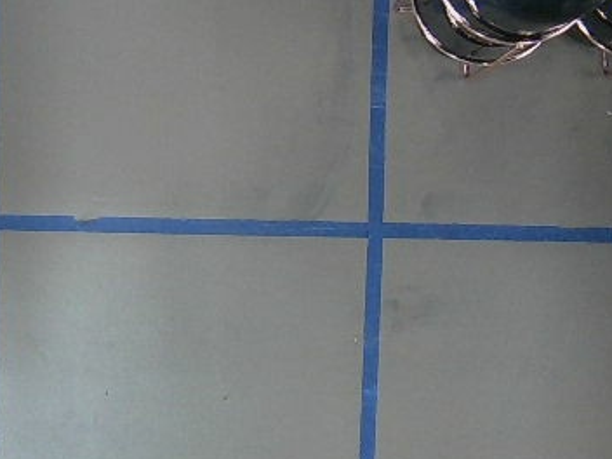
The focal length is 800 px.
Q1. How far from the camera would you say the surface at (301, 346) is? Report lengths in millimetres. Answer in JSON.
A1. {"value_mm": 510}

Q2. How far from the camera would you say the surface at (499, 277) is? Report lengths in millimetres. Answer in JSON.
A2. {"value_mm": 513}

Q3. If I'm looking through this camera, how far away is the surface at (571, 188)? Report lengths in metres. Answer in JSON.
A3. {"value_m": 0.514}

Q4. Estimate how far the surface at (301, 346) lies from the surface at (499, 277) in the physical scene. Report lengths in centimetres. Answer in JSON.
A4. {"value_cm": 13.3}

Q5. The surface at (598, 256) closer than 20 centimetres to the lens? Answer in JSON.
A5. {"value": false}

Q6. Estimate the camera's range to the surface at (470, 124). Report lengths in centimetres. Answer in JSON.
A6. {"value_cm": 51.1}

